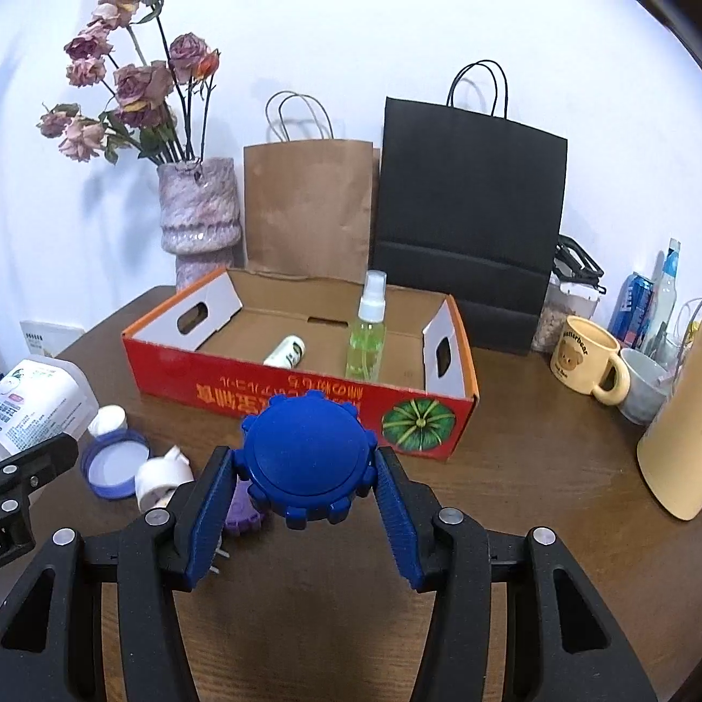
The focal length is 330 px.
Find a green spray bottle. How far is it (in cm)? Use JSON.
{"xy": [366, 335], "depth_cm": 28.3}
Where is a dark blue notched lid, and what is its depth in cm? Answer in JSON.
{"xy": [305, 458], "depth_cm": 11.1}
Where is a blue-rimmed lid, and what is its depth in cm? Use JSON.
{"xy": [115, 464], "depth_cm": 24.5}
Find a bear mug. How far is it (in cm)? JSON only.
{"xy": [585, 356], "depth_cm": 31.4}
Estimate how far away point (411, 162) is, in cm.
33.6
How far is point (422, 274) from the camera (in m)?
0.405
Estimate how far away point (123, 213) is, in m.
0.576
